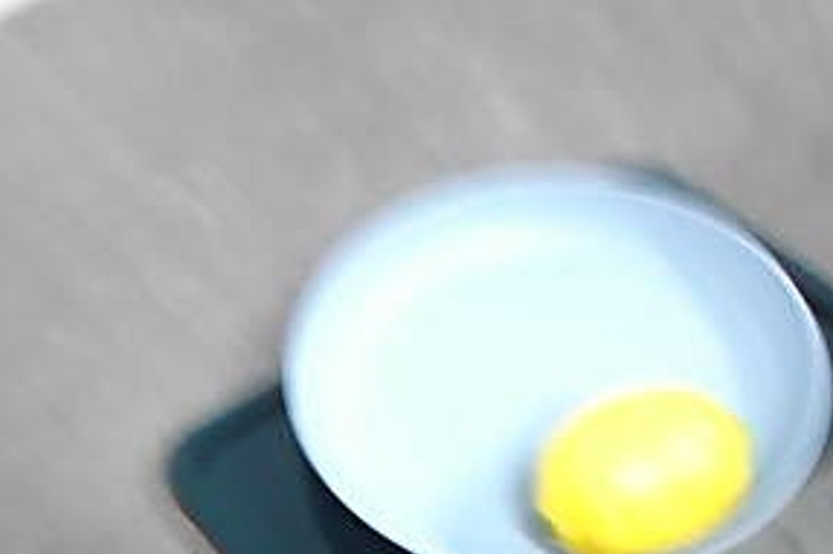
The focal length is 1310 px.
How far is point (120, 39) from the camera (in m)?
0.73
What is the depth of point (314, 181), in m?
0.65
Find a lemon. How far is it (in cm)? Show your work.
Pixel: (642, 471)
Endpoints: (534, 500), (751, 446)
Size in the image = √((751 − 534)² + (500 − 446)²) = 224 px
Physical size ≈ 7.7 cm
Depth = focal length × physical size / size in the image = 1310 × 7.7 / 224 = 45.0 cm
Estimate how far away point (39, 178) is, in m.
0.67
